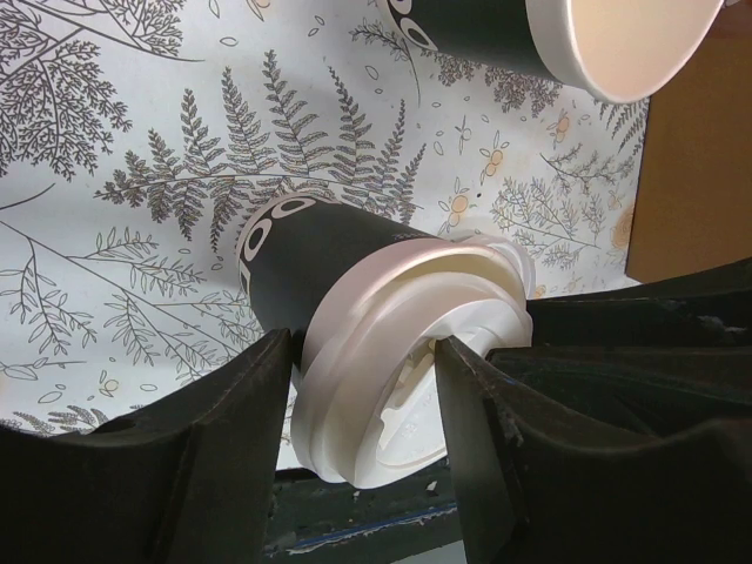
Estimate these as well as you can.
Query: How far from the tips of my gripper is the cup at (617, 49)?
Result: 11.8 cm
